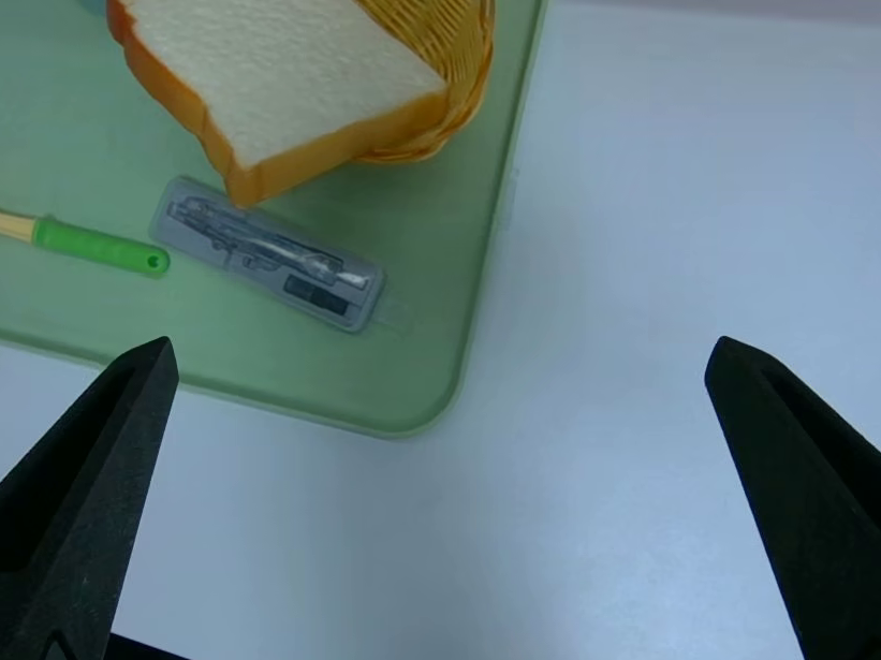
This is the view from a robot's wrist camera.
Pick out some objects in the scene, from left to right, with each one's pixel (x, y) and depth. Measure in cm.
- bread slice: [277, 96]; 27.4 cm
- gray plastic package: [341, 289]; 34.8 cm

